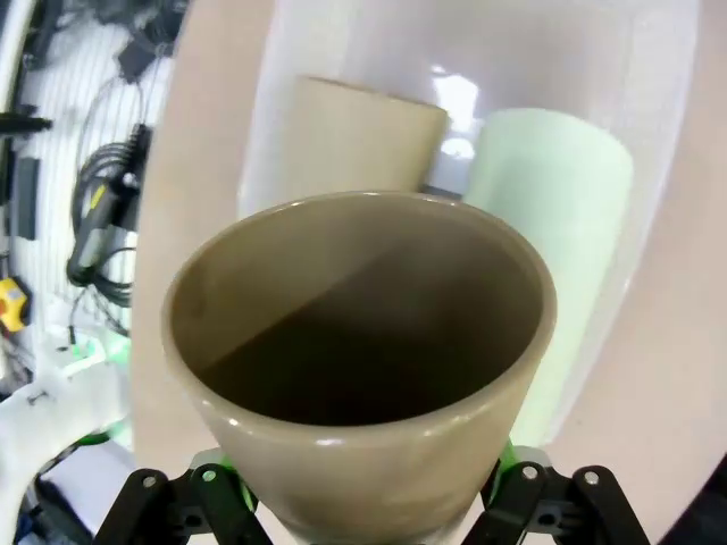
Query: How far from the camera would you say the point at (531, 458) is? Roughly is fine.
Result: about 11 cm
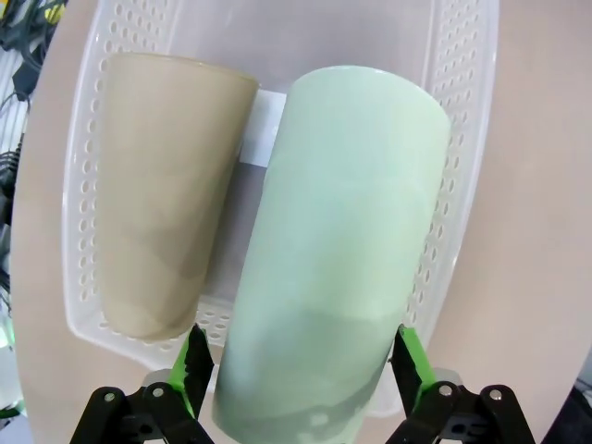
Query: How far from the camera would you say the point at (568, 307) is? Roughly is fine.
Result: about 22 cm
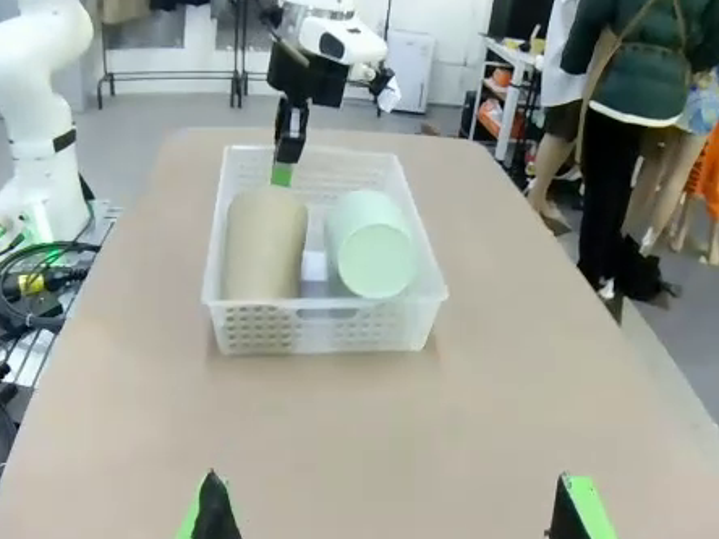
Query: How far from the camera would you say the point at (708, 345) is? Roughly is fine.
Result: about 202 cm
